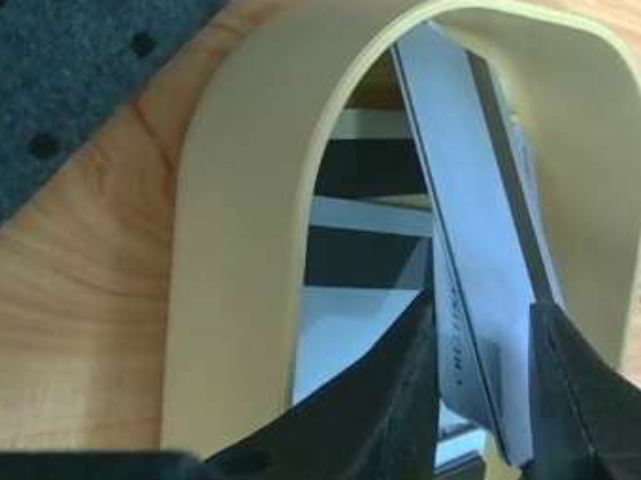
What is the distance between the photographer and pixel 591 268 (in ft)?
0.635

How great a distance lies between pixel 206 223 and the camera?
0.142 m

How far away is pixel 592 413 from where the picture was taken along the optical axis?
88 millimetres

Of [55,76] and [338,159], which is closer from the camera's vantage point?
[55,76]

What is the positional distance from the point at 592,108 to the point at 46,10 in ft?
0.369

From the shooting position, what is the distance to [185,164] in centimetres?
15.0

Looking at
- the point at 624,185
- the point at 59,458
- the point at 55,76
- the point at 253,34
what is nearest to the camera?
the point at 59,458

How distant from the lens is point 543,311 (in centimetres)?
13.2

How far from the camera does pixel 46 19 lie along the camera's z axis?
0.408 feet

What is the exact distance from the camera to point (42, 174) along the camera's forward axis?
0.132 meters

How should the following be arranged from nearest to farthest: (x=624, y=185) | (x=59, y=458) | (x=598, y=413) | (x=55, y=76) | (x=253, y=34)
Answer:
(x=59, y=458)
(x=598, y=413)
(x=55, y=76)
(x=253, y=34)
(x=624, y=185)

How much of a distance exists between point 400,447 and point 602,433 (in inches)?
0.83

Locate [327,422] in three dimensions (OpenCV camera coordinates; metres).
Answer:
(0.001, 0.020, 0.091)

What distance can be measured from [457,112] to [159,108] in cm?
5.5

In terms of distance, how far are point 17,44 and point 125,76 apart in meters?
0.016

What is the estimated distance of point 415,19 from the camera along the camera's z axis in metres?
0.123

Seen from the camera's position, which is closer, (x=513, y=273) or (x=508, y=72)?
(x=513, y=273)

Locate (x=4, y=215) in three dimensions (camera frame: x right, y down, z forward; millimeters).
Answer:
(-45, -4, 131)

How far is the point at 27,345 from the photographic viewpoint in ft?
0.490

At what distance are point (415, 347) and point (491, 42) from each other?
3.22 inches

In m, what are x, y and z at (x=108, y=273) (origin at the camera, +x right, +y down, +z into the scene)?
(-0.036, 0.006, 0.155)

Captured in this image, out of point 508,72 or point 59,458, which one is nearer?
point 59,458

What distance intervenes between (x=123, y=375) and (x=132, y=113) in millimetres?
48
